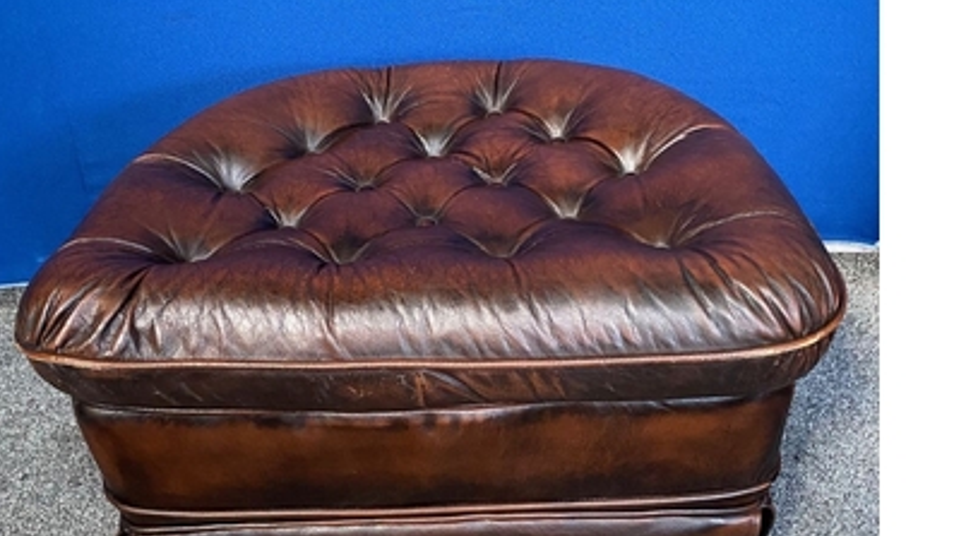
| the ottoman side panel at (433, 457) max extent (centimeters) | 55 |
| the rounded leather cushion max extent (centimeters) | 62 |
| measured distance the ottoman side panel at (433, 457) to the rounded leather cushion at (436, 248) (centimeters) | 17 |
